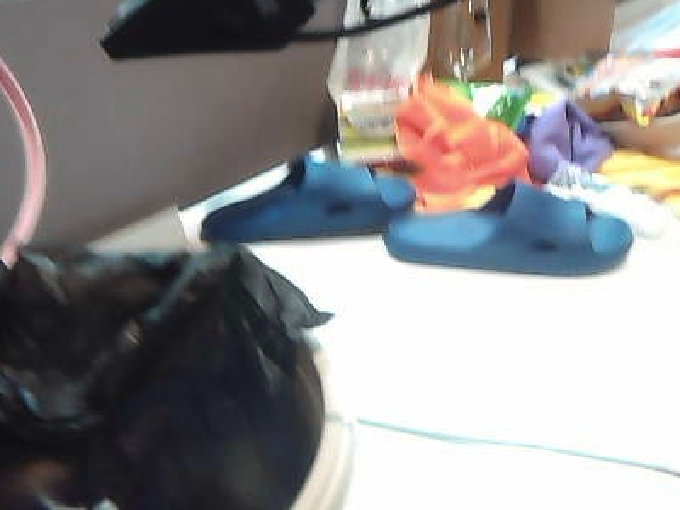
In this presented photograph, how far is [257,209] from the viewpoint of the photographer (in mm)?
989

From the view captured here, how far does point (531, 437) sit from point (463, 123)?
494 mm

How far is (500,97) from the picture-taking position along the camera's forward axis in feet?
3.519

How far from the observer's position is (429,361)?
760 millimetres

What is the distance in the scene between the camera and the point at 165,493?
0.265m

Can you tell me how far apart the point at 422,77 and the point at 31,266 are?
0.886 metres

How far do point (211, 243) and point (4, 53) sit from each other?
340mm

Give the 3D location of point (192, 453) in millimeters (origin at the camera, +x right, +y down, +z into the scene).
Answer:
(-51, 69, 269)

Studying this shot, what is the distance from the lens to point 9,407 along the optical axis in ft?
0.798

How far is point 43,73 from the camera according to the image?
0.797 meters

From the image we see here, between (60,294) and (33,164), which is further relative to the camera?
(33,164)

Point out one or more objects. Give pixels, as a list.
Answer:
- thin white cable [560,451]

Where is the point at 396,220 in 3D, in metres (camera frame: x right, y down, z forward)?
(0.070, -0.043, 0.953)

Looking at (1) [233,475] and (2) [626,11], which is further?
(2) [626,11]

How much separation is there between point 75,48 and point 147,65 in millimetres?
93

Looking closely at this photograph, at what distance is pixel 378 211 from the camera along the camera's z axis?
3.141 feet

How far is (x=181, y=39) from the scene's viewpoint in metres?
0.331

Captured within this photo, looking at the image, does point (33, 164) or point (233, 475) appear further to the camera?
point (33, 164)
